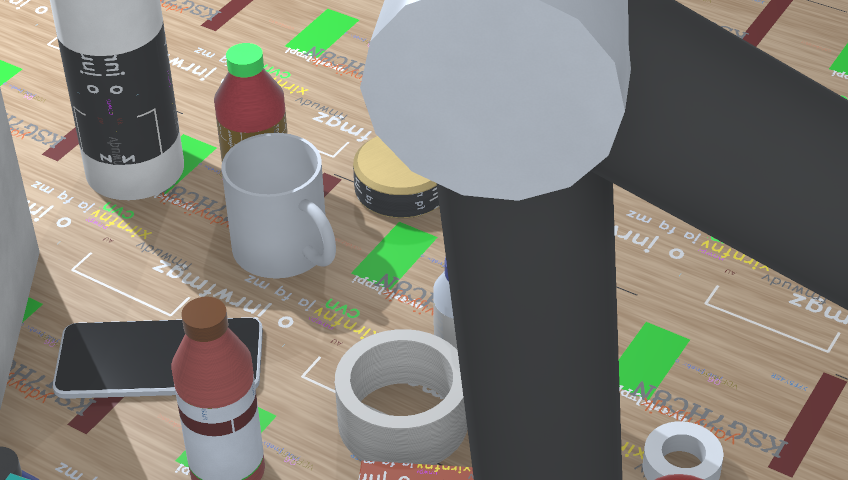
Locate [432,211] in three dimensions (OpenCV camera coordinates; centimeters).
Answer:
(0.7, -2.5, 139.9)

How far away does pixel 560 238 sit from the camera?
0.73 meters

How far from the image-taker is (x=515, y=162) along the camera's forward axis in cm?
67.8

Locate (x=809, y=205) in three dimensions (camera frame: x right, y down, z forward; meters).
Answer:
(0.165, -0.015, 0.695)

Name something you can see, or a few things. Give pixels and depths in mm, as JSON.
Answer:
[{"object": "phone", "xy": [132, 357], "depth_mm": 1265}, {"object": "mug", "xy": [280, 219], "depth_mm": 1297}]

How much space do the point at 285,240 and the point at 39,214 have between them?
0.787 feet

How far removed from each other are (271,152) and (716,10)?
0.52m

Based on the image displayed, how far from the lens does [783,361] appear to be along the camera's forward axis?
126.3 centimetres

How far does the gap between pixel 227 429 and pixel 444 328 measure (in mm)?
199

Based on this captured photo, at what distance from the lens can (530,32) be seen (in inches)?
24.91

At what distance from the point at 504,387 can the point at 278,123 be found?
0.60m

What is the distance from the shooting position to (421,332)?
4.019 feet

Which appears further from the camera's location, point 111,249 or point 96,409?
point 111,249

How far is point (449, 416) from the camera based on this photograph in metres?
1.17

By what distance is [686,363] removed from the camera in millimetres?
1263

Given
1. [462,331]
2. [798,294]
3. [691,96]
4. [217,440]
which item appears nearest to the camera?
[691,96]

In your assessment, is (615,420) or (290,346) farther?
(290,346)

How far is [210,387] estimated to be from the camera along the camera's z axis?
109.4 cm
